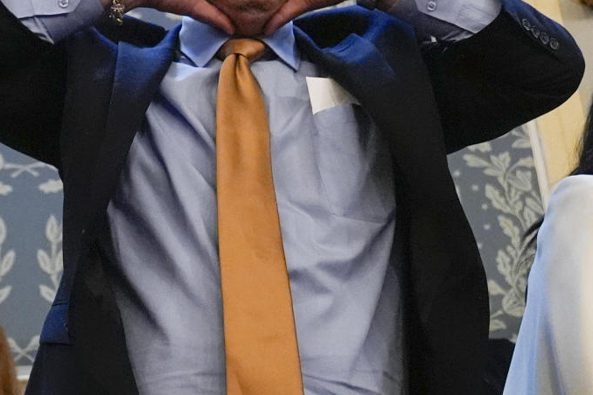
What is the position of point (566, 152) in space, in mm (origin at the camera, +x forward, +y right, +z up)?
(2978, 720, 121)

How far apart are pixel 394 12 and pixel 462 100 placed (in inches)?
5.3

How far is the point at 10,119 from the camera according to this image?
1254 mm

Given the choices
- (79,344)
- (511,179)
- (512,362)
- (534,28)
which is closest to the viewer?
(79,344)

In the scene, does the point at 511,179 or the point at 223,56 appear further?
the point at 511,179

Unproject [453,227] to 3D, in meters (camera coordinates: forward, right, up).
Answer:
(1.16, 0.16, -0.03)

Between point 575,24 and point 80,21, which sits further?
point 575,24

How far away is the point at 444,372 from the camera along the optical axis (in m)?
1.11

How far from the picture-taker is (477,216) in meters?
2.90

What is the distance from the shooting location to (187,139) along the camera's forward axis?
3.98 feet

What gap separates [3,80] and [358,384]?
1.72 ft

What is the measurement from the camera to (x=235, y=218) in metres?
1.13

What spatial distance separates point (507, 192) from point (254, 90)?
5.96ft

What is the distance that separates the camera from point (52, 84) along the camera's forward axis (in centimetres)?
127

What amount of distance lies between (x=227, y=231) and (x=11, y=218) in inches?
70.4

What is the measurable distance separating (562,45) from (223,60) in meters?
0.40

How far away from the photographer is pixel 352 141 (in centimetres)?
124

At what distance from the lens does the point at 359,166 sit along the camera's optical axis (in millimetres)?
1228

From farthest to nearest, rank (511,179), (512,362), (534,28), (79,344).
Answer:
(511,179), (512,362), (534,28), (79,344)

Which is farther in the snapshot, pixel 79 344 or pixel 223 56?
pixel 223 56

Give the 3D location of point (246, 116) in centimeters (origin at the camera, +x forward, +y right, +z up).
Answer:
(120, -6, 9)

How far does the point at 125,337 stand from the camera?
1.10m

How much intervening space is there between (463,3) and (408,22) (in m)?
0.07
